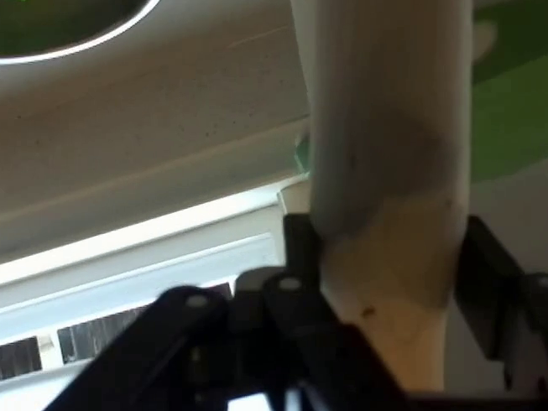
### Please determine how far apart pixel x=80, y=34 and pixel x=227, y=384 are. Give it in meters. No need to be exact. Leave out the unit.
0.37

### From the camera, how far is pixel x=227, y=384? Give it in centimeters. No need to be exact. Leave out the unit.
12

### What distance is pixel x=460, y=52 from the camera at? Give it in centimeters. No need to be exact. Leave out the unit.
14

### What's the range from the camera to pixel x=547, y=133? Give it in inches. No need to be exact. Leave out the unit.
14

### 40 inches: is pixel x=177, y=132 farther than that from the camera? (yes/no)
No.

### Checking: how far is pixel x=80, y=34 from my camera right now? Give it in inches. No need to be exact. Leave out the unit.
17

